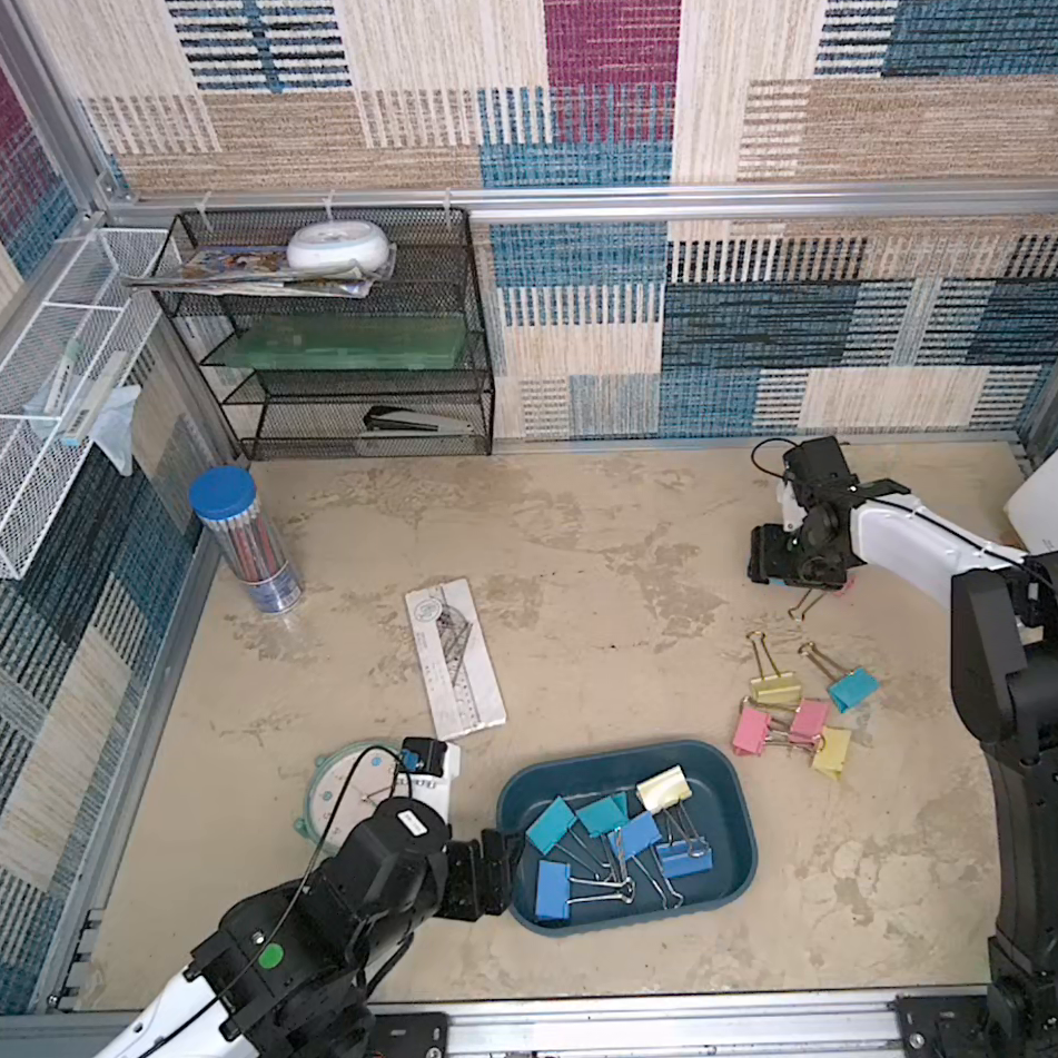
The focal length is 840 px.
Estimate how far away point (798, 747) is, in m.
0.920
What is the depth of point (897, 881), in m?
0.850
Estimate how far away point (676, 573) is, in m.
1.090
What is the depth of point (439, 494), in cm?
117.7
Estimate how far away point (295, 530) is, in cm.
114.1
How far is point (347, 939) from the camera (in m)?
0.577
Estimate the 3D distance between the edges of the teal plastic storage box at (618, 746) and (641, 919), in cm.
17.1
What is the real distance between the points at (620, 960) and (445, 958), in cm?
16.7
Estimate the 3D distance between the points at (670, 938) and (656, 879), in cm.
5.4
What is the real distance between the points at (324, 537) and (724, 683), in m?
0.564
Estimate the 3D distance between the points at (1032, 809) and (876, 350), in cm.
70.2
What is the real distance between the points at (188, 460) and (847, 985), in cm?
102.7
